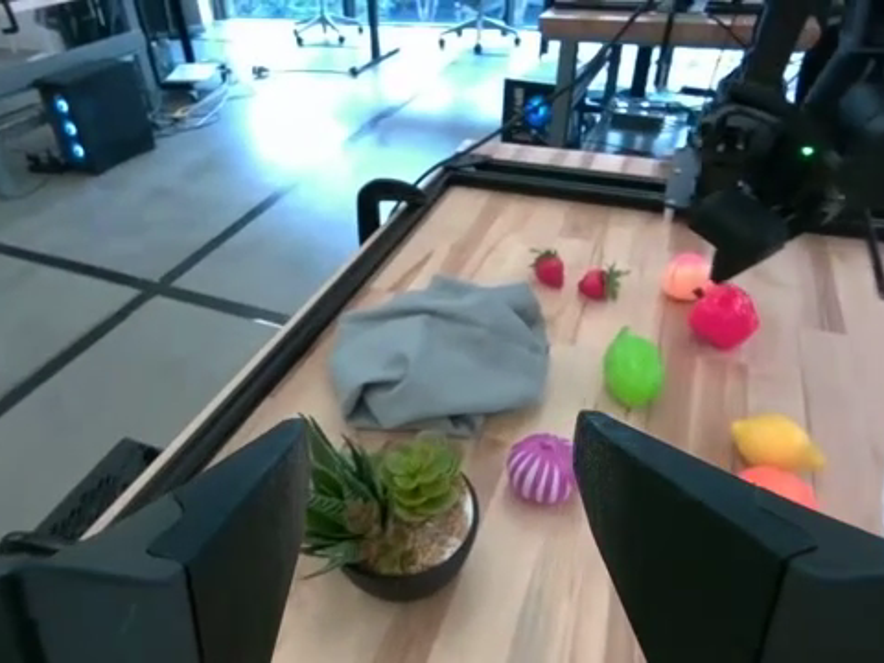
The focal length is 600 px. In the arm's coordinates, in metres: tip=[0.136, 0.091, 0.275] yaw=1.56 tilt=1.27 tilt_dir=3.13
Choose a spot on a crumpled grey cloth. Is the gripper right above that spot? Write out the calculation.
Crumpled grey cloth: pixel (442, 347)
Where the gripper would land: below the image
Gap right in the image ≈ 0.037 m
Gap up in the image ≈ 0.331 m
Image right, in the arm's axes = (cos(yaw), sin(yaw)) = (cos(1.56), sin(1.56)) = (0.011, 1.000)
Image up, in the arm's axes = (-sin(yaw), cos(yaw)) = (-1.000, 0.011)
Move = gap right × image right + gap up × image up = 0.037 × (0.011, 1.000) + 0.331 × (-1.000, 0.011) = (-0.331, 0.041) m
Target = tip + move = (0.136, 0.091) + (-0.331, 0.041) = (-0.195, 0.132) m
Length of the move = √((-0.331)² + 0.041²) = 0.334 m
Lined up (within 0.02 m)? 0.334 ≥ 0.02, so no
